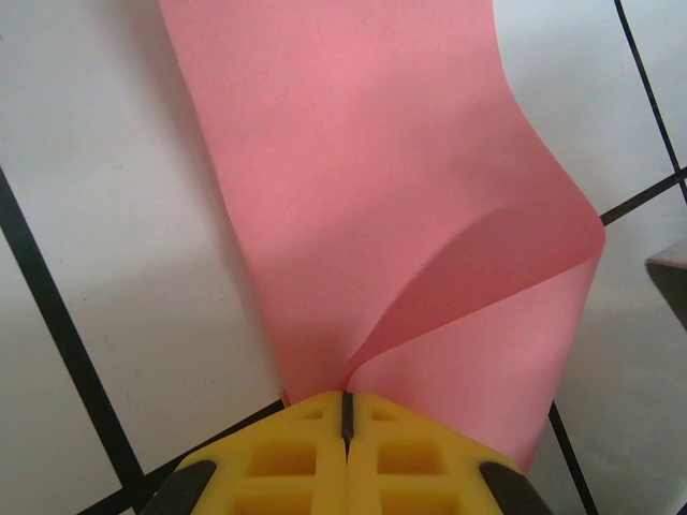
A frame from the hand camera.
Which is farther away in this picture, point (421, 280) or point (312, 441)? Point (421, 280) is the farther one.
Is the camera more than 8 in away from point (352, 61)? No.
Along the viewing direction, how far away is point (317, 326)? Depth: 4 in.
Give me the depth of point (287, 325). Maybe 4 in.
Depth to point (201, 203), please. I'd say 4 in.
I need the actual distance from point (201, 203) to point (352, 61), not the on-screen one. Best guess: 2 in.
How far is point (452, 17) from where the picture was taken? I'd estimate 5 in.
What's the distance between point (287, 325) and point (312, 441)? roughly 1 in
